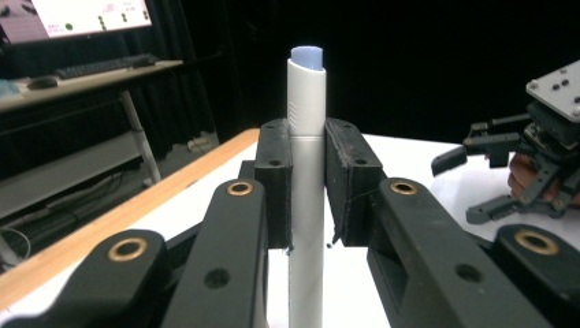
Question: How far is the white pen at <307, 137> from me, looking through this camera? I need it in feet.
Answer: 0.3 feet

Question: Estimate how far from the lens pixel <274, 299> is. I need it in feet.
Answer: 0.9 feet

Question: Estimate depth: pixel <230, 111>. I need it in feet.
Answer: 4.8 feet

Question: Based on this photo, what's the distance between pixel <230, 111> and the white pen at <307, 137>? I need it in feet.
Answer: 4.7 feet

